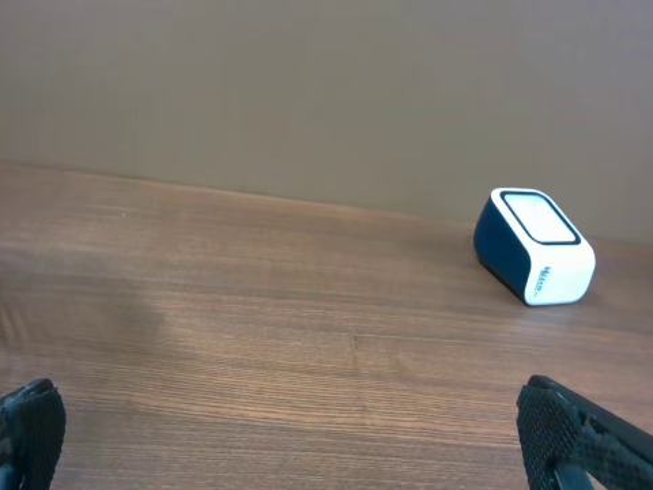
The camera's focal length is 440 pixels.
| scanner (x, y) | (533, 245) |
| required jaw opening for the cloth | can't see any cloth |
